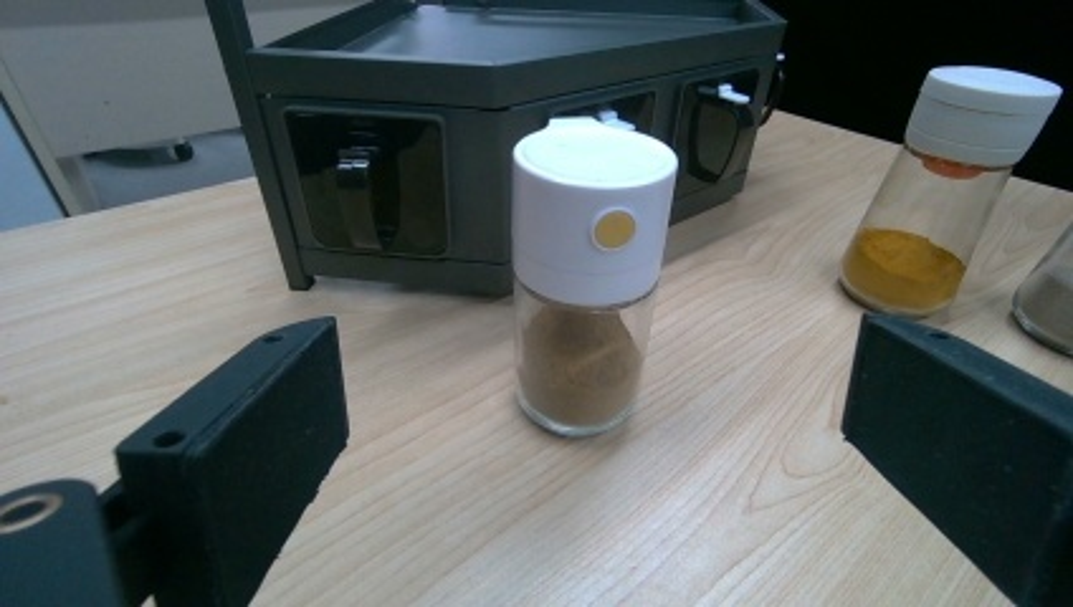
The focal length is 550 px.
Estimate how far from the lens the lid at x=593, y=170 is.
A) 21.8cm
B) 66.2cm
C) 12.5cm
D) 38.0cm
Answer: A
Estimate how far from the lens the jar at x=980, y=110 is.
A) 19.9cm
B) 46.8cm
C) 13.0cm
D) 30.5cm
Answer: D
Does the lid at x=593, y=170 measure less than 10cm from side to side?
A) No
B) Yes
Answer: B
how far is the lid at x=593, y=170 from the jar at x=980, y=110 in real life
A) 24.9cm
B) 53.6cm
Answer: A
